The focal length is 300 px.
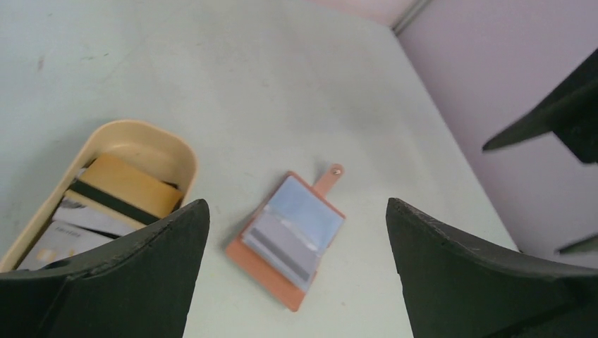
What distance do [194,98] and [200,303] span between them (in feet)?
0.850

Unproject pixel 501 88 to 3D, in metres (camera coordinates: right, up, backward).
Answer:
(0.471, 0.193, -0.704)

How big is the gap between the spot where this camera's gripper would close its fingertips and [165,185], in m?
0.213

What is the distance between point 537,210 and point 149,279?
823mm

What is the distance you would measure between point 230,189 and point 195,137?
0.266 feet

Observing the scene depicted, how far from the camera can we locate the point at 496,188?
28.96 inches

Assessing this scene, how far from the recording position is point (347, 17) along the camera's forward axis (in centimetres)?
75.4

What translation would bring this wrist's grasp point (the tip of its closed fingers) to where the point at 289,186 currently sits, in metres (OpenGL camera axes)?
(-0.013, -0.005, -0.256)

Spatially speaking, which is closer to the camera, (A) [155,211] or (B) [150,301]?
(B) [150,301]

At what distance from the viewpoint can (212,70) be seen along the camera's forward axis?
1.475ft

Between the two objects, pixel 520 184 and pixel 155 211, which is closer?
pixel 155 211

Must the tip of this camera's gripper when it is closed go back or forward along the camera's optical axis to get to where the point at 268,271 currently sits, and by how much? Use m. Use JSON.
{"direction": "forward", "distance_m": 0.182}

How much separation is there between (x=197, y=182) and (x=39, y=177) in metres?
0.145

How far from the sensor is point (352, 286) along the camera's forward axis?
398 millimetres

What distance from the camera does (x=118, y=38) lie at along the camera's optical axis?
0.394 m

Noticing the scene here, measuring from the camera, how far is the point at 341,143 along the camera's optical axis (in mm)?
519

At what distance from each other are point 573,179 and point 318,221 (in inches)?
22.90

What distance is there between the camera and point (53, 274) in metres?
0.061

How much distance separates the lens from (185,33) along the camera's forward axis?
458 millimetres

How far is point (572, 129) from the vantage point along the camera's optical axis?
25.2 cm

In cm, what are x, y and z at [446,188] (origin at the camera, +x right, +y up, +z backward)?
(29.9, -3.7, -62.0)

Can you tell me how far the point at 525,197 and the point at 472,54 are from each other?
366mm

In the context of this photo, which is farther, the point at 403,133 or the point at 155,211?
the point at 403,133

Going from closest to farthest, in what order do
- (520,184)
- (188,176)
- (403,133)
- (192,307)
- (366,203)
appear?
(192,307) < (188,176) < (366,203) < (403,133) < (520,184)

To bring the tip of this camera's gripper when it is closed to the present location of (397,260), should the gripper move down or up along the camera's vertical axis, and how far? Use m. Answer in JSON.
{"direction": "down", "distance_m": 0.022}

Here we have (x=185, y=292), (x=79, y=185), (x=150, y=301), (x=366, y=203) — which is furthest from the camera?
(x=366, y=203)

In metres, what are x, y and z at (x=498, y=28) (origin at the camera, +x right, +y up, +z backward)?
(0.458, 0.329, -0.694)
